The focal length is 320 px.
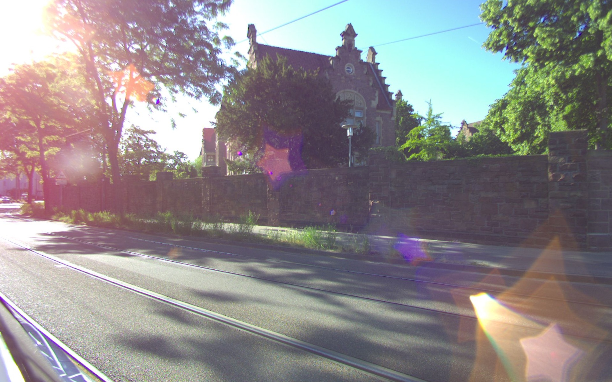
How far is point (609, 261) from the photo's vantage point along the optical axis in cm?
616

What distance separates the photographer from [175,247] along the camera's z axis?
11652 mm

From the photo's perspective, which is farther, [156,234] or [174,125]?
[174,125]

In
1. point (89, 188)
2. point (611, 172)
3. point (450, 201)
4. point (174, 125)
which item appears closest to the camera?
point (611, 172)

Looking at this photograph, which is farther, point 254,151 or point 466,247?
point 254,151

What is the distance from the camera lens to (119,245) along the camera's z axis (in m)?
10.2

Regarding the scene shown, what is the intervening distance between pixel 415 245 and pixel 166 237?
28.6 feet

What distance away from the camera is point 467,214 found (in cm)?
889

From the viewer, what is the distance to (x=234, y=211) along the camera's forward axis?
15.1 m

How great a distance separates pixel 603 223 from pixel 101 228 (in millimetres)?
18619

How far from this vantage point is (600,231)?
7.20 metres

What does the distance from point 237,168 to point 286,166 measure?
382 inches

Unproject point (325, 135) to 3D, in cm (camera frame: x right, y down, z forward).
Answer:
(131, -288, 1712)

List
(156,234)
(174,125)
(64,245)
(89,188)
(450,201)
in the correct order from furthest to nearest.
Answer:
(89,188) → (174,125) → (156,234) → (64,245) → (450,201)

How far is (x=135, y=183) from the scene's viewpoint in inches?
887

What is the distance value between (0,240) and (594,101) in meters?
24.8

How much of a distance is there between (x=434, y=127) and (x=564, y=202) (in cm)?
4074

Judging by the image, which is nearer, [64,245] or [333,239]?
[333,239]

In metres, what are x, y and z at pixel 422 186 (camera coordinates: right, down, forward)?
(3.69, -0.11, 9.66)

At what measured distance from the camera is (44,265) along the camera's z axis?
705cm

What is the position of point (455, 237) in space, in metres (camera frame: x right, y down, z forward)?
(4.35, 1.31, 8.98)

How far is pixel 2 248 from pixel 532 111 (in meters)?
20.4

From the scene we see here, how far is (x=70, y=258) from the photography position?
792 cm
